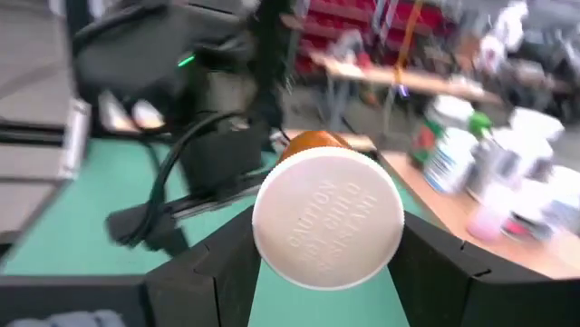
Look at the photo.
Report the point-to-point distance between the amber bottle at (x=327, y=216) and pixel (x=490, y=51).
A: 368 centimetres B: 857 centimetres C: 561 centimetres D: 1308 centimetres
A

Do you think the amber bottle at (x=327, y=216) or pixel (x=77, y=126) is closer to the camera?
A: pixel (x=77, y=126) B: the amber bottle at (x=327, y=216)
B

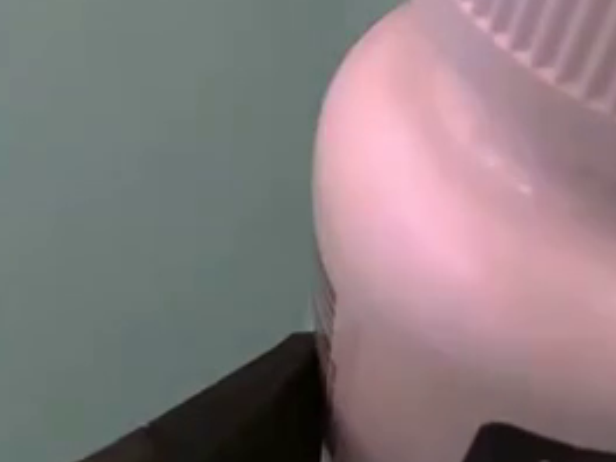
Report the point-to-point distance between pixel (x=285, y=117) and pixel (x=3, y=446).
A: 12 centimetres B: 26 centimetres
A

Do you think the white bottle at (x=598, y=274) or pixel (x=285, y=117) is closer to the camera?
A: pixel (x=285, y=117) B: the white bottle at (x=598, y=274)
B

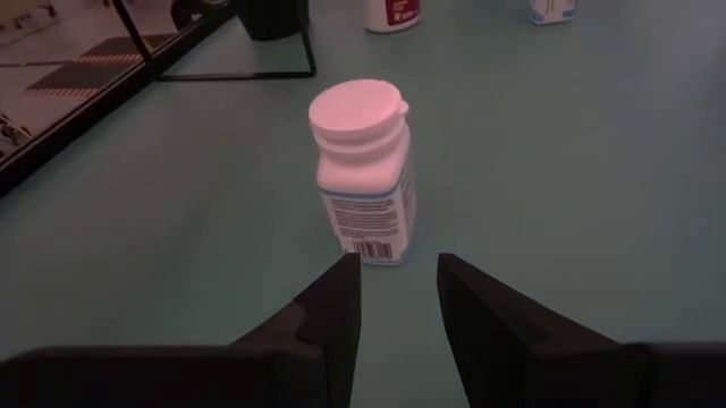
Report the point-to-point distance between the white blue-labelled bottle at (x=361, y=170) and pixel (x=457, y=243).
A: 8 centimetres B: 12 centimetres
A

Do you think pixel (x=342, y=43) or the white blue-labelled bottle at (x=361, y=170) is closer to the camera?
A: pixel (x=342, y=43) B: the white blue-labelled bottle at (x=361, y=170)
B

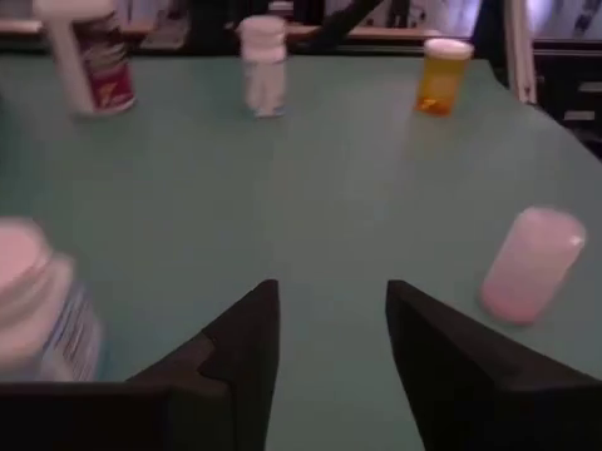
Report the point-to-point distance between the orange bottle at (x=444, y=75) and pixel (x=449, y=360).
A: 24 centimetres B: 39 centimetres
B

